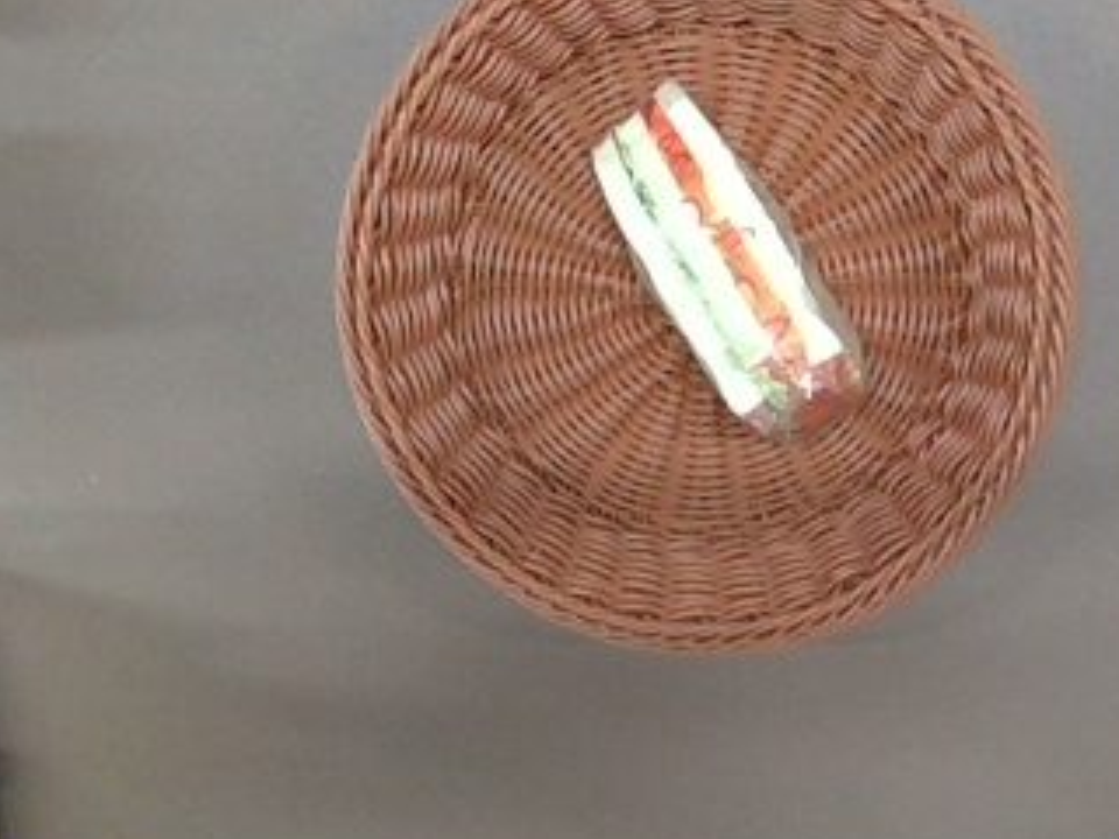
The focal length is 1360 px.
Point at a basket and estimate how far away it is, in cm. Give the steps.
Position in the image: (543, 410)
Edge pixels: (337, 277), (1071, 277)
Size in pixels = 1071 − 337 = 734 px
Actual size ≈ 29.0 cm
Distance from the camera = focal length × actual size / size in pixels = 1360 × 29.0 / 734 = 53.7 cm
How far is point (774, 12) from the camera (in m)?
0.54
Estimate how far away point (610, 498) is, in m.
0.60
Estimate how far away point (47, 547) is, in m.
0.62
